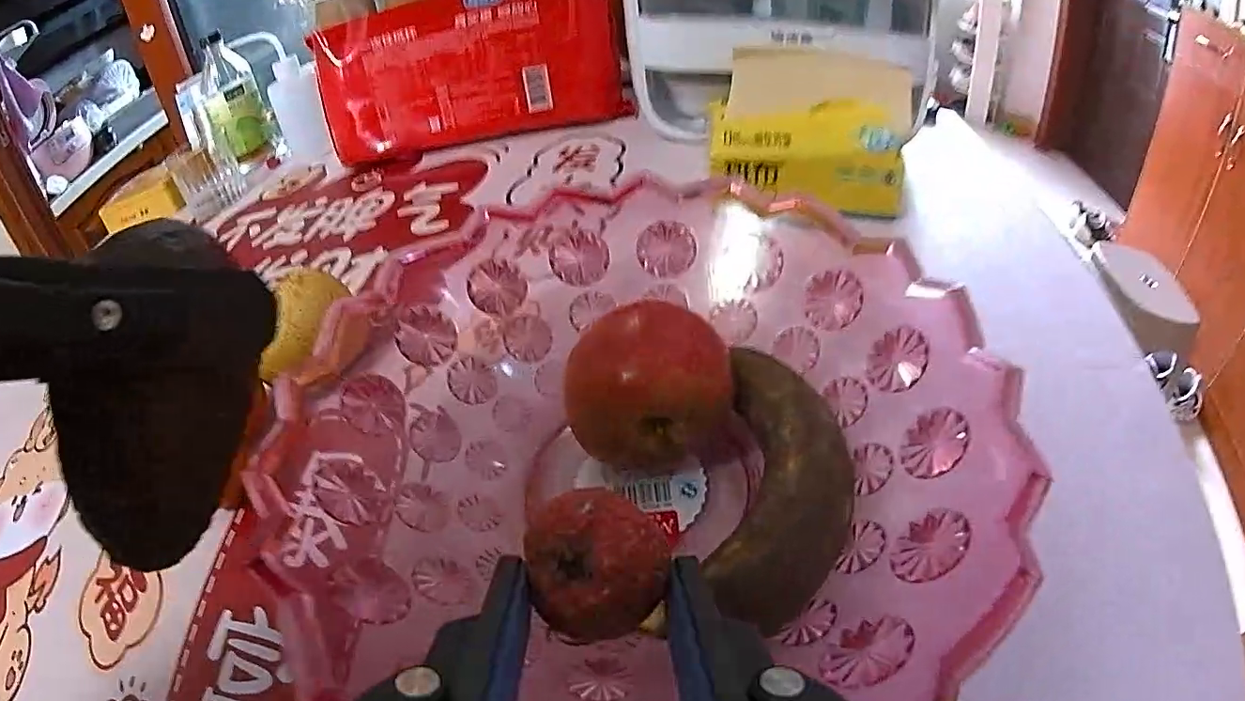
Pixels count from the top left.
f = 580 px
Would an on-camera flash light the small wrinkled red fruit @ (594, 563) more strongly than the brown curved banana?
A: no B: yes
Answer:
B
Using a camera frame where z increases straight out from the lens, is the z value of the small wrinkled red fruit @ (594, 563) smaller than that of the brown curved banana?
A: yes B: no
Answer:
A
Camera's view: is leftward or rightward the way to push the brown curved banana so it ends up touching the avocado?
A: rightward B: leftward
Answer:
B
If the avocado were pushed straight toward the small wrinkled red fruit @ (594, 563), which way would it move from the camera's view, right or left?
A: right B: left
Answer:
A
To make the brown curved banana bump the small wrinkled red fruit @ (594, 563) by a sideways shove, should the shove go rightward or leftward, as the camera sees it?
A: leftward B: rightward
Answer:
A
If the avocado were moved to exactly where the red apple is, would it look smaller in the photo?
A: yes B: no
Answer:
A
